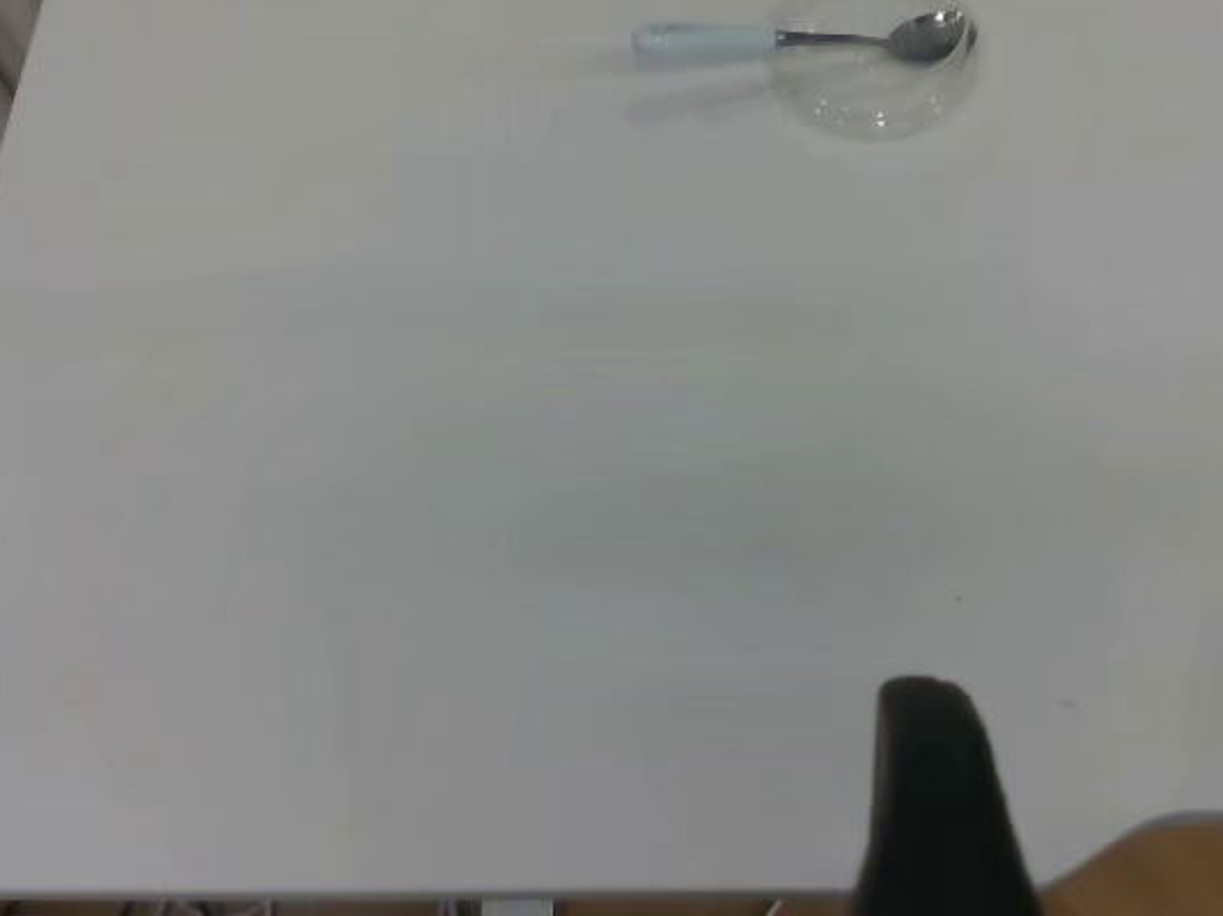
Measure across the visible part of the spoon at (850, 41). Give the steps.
Real span: about 14.0 cm
Edges: (636, 52), (973, 36)
Span in pixels = sqrt((973 - 636)^2 + (52 - 36)^2) = 337 px
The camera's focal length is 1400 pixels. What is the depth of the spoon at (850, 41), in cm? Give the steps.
Depth = focal length * real span / span in pixels = 1400 * 14.0 / 337 = 58.2 cm
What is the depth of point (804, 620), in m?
0.479
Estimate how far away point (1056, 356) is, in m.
0.522
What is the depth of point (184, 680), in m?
0.476
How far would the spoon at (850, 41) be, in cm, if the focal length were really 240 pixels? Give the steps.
Depth = focal length * real span / span in pixels = 240 * 14.0 / 337 = 10.0 cm
